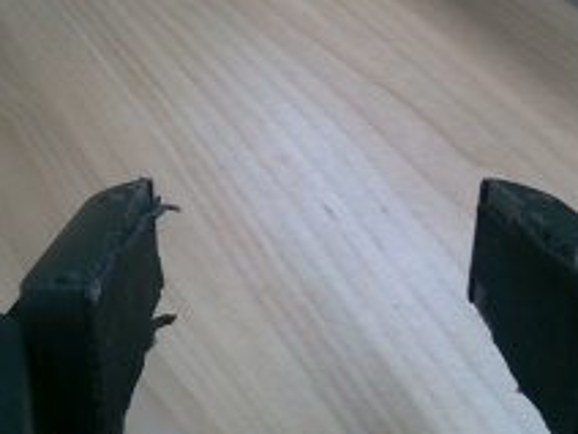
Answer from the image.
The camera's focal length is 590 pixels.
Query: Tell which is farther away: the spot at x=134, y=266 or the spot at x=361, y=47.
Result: My answer is the spot at x=361, y=47.
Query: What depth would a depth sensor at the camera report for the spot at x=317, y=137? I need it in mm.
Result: Estimated at 202 mm.
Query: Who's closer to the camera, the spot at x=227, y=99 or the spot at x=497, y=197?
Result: The spot at x=497, y=197 is nearer.
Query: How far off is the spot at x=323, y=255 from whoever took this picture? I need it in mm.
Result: Close to 183 mm.
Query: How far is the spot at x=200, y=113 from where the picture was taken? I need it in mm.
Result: Approximately 212 mm.
